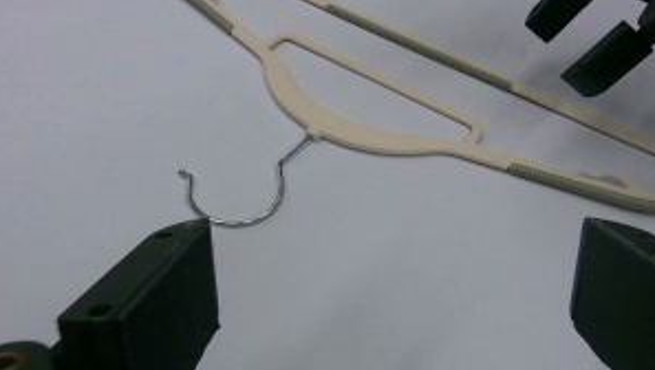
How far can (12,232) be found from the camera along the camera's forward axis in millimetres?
216

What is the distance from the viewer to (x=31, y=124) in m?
0.262

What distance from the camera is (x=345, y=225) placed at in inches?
9.19

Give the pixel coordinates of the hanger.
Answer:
[376,139]

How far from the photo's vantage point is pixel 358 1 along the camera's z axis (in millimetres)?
382

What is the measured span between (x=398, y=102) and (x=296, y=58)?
75 millimetres

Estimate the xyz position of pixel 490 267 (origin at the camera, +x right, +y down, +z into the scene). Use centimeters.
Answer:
(7.9, 4.0, 22.3)

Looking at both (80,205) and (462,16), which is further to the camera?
(462,16)

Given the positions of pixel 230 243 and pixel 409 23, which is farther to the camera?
pixel 409 23

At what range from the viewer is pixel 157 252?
0.086 meters

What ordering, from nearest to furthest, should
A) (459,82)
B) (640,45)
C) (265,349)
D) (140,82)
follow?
(265,349), (640,45), (140,82), (459,82)

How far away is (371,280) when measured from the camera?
21.4 cm

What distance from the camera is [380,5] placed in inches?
14.94

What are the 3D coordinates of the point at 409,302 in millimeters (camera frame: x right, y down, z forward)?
(36, 52, 208)

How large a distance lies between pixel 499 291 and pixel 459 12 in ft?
0.833

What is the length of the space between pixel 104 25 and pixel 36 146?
0.115 m

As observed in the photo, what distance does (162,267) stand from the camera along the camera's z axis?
81 mm

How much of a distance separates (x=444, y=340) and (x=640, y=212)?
0.145 metres
